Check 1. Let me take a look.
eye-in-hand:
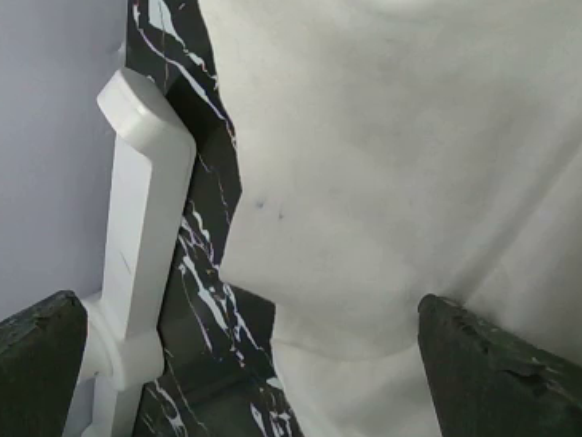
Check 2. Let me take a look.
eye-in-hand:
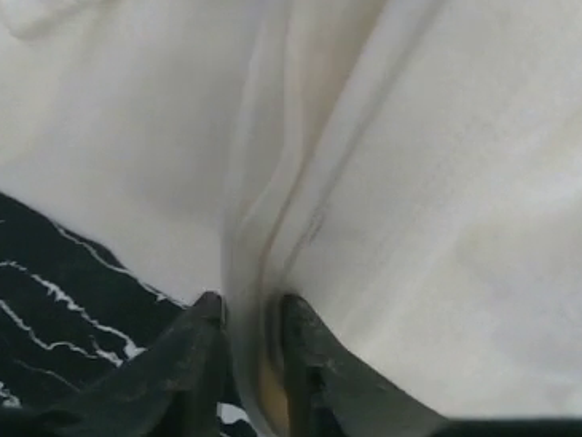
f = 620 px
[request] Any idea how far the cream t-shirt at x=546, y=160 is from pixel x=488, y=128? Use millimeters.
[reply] about 15 mm
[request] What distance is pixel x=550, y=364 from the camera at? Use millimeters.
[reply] about 153 mm
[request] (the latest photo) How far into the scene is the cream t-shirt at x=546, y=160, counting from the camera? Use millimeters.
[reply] about 126 mm
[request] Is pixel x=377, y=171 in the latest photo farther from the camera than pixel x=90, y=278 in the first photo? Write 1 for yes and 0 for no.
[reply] 0
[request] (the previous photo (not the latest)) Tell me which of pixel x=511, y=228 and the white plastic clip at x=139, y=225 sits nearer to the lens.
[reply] pixel x=511, y=228
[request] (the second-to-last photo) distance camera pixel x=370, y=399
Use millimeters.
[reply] about 171 mm
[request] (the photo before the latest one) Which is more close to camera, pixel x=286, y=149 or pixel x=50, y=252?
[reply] pixel x=286, y=149
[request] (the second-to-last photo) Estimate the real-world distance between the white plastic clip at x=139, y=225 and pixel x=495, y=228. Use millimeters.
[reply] about 162 mm
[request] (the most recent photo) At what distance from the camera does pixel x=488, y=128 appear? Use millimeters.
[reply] about 121 mm
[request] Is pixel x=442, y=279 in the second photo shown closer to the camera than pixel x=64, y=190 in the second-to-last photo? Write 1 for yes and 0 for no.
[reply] 1
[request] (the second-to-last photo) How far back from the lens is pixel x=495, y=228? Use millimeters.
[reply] about 128 mm
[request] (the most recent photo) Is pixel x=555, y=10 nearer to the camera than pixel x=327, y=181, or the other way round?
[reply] pixel x=555, y=10
